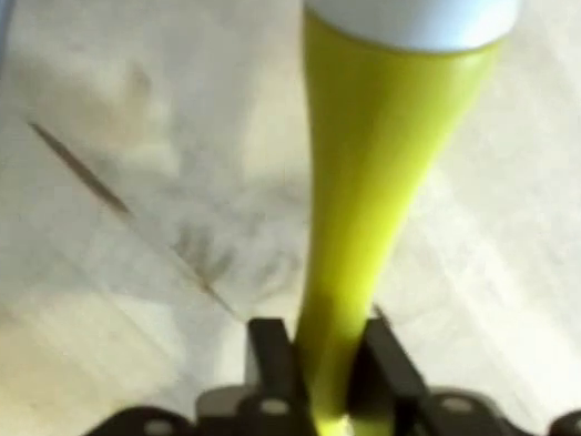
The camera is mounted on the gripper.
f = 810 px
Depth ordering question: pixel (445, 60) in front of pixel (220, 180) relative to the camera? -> Yes.
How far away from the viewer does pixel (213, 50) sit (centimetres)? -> 17.5 cm.
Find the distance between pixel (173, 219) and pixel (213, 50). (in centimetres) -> 4.5 cm.
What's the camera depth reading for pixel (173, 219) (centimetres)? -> 19.9 cm.
